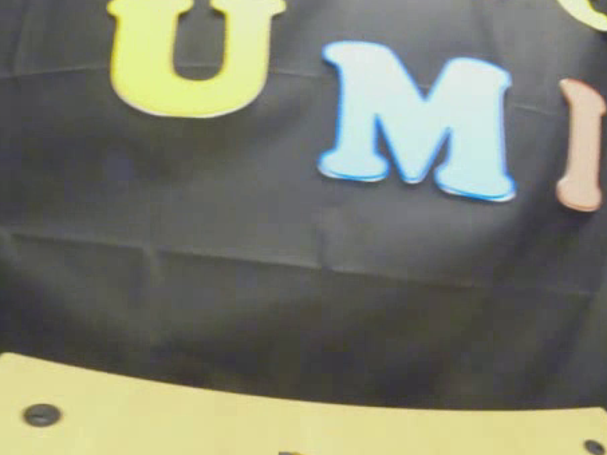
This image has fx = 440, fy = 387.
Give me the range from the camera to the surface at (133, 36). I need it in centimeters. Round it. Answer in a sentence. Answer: The distance from the camera to the surface at (133, 36) is 80 centimetres.
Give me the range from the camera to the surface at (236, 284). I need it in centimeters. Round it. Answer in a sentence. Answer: The distance from the camera to the surface at (236, 284) is 83 centimetres.
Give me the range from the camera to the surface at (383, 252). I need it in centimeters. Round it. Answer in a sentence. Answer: The distance from the camera to the surface at (383, 252) is 84 centimetres.
